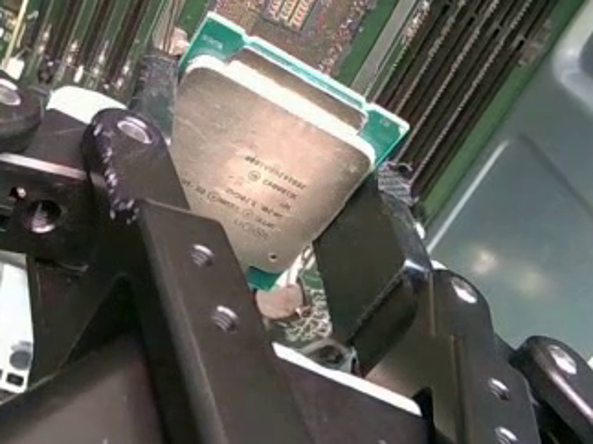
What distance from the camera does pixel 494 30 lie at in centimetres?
25.5

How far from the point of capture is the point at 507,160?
26.9 centimetres

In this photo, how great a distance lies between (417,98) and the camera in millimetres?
265

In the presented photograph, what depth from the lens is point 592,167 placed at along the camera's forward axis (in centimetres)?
22.7

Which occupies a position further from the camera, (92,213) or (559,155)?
(559,155)

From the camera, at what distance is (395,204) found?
14.5 cm

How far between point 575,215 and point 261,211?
11.7 centimetres

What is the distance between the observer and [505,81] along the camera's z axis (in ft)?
0.878

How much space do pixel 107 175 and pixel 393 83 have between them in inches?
6.99

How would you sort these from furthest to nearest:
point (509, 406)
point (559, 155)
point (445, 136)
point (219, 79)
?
point (445, 136)
point (559, 155)
point (219, 79)
point (509, 406)

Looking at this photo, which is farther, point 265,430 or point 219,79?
point 219,79

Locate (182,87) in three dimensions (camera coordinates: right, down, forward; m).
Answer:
(-0.022, -0.025, 0.134)

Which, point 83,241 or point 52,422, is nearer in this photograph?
point 52,422

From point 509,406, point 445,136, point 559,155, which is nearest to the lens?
point 509,406

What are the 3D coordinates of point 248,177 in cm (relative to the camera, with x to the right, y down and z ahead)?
(-1.0, -0.9, 14.7)

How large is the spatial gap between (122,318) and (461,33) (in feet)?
0.652

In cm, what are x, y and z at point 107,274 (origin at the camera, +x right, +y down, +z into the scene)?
(-2.5, 0.7, 9.3)

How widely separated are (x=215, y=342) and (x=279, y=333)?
0.804 feet

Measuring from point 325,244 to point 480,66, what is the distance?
135mm

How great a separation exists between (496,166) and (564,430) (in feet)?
0.566

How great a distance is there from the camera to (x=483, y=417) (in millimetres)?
93

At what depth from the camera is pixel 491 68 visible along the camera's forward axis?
263 mm

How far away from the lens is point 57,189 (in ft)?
0.343
